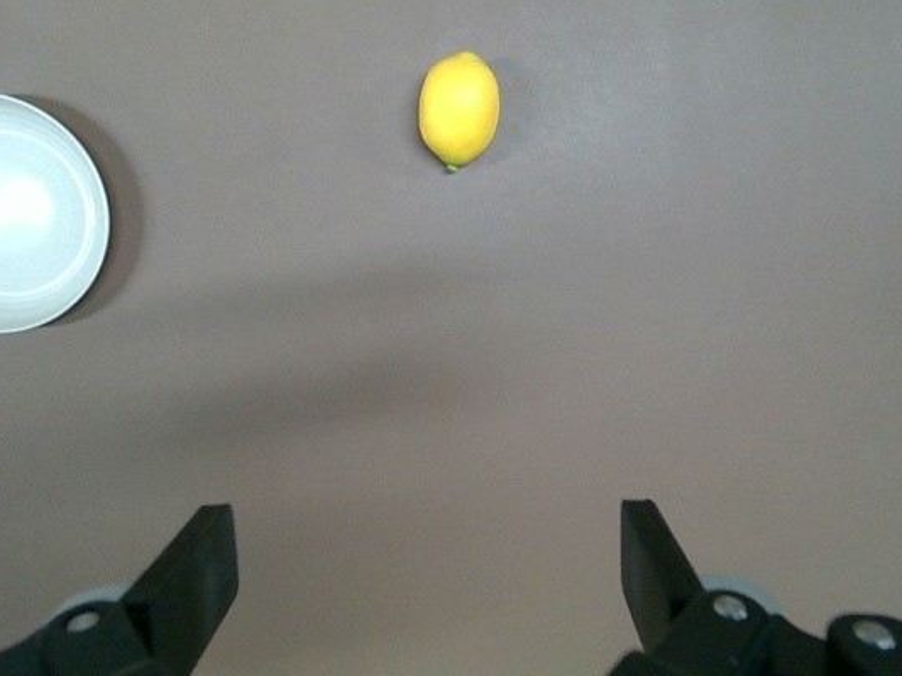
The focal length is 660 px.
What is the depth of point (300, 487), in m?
0.593
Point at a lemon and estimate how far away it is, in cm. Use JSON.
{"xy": [459, 95], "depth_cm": 49.7}
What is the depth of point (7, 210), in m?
0.546
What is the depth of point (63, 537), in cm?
59.5
